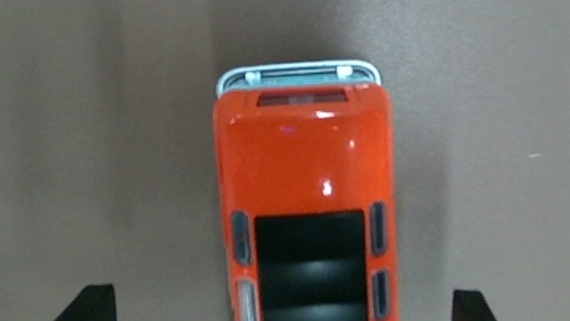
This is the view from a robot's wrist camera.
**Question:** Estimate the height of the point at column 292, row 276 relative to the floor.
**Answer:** 5.3 centimeters

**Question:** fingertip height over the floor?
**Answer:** 3.7 centimeters

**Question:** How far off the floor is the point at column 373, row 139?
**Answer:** 4.7 centimeters

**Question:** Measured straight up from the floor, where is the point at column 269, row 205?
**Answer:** 5.1 centimeters

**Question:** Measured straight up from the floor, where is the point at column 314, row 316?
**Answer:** 5.4 centimeters

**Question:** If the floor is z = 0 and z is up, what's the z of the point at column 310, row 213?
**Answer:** 5.2 centimeters

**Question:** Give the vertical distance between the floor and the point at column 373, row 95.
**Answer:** 4.0 centimeters

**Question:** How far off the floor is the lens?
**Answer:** 19.0 centimeters

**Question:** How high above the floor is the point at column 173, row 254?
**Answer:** 0.0 centimeters

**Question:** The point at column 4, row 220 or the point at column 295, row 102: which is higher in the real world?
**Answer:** the point at column 295, row 102

